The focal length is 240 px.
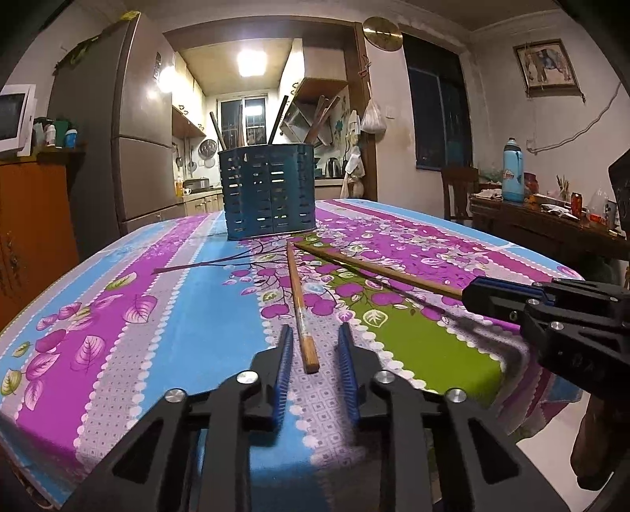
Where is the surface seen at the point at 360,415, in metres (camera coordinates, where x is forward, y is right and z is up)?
(0.065, 0.014, -0.046)

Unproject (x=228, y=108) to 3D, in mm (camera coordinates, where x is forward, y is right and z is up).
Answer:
(2964, -1304, 2438)

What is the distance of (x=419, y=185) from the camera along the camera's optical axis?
1671mm

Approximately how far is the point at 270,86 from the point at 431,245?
375.2 centimetres

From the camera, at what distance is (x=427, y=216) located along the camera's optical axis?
49.7 cm

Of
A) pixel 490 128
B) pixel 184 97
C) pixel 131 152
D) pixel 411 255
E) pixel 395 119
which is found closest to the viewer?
pixel 411 255

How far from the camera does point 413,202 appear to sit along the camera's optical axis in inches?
67.02

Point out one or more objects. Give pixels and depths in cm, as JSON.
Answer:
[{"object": "blue holder", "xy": [270, 191], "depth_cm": 34.1}, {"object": "bench", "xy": [205, 292], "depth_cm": 19.7}]

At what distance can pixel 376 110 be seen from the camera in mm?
1352

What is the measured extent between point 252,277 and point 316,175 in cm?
225.2

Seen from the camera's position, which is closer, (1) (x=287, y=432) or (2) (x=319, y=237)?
(1) (x=287, y=432)

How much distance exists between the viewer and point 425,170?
1646 millimetres

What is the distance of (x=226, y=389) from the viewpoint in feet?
0.225

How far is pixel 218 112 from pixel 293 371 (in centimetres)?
399.9

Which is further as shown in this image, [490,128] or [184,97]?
[184,97]

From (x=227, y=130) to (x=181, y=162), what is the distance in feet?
2.840

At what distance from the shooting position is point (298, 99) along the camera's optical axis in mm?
1933

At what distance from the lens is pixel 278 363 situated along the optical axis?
9.0cm
